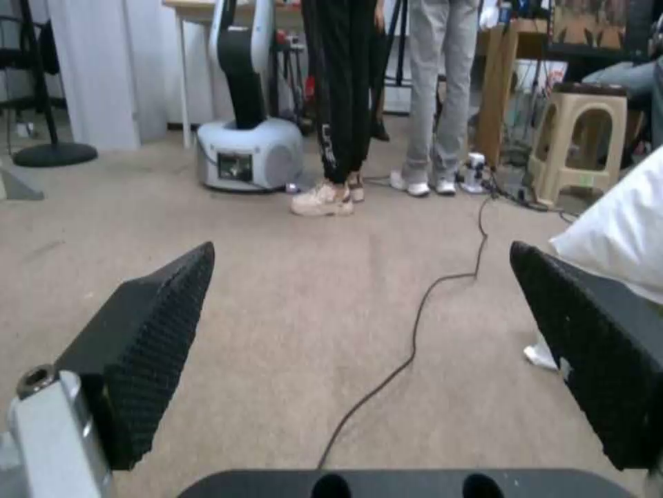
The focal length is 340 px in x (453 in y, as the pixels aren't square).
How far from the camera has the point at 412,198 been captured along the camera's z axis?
69.69 inches

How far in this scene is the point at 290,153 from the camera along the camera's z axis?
5.732 ft

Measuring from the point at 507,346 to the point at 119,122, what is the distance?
249.4cm

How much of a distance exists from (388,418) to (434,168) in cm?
143.8

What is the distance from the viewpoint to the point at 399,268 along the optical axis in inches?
46.49

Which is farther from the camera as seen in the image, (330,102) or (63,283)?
(330,102)

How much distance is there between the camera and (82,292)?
95.7 cm

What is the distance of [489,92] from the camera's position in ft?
8.472

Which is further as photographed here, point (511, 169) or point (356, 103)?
point (511, 169)

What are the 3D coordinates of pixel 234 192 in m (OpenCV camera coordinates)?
(-0.502, -0.208, 1.722)

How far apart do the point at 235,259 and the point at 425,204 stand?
993mm

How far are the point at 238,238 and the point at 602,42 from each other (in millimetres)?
1875

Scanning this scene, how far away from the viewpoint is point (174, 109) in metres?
2.881

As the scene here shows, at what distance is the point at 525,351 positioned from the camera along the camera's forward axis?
0.833 meters

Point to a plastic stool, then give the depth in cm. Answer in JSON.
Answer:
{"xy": [587, 131], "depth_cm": 174.2}

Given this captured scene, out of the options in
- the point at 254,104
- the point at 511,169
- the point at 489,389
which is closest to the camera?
the point at 489,389

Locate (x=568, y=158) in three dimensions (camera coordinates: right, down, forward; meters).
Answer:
(1.275, -0.358, 1.817)

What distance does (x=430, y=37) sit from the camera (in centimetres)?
160.8
